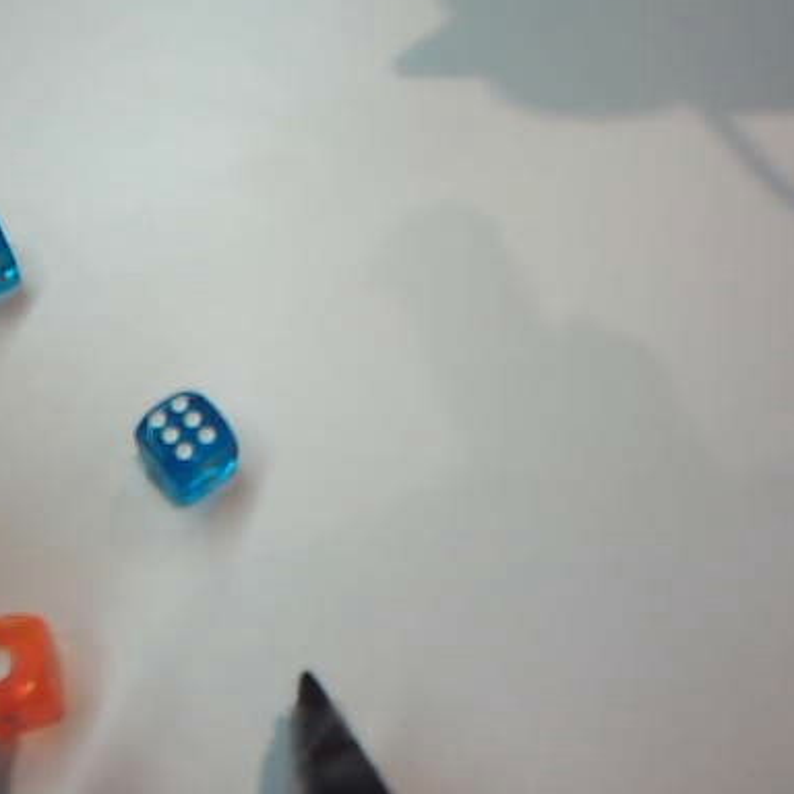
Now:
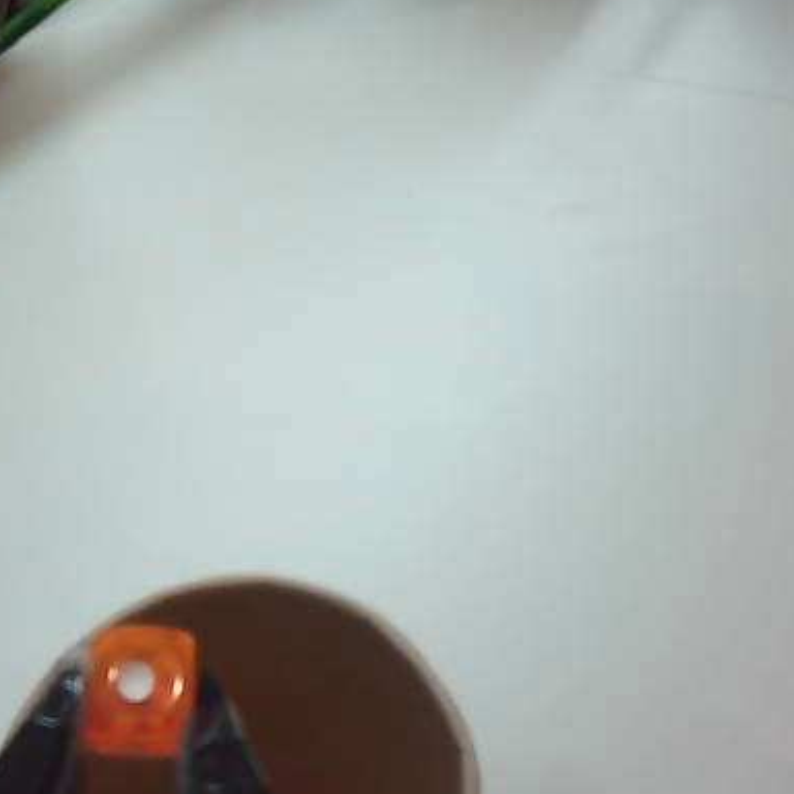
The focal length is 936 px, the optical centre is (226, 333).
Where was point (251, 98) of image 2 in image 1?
out of view
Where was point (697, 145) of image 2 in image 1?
out of view
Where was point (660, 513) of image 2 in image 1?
out of view
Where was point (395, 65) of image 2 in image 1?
out of view
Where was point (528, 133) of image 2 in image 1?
out of view
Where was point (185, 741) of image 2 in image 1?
on the gripper
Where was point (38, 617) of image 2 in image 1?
out of view
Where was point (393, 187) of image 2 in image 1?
out of view
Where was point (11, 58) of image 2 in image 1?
out of view
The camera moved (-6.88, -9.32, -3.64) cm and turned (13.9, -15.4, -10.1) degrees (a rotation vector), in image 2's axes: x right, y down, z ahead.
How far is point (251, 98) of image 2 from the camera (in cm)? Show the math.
In image 1: out of view, so can't triangulate
Depth ≈ 51.7 cm
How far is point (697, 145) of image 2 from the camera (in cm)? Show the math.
In image 1: out of view, so can't triangulate
Depth ≈ 41.9 cm
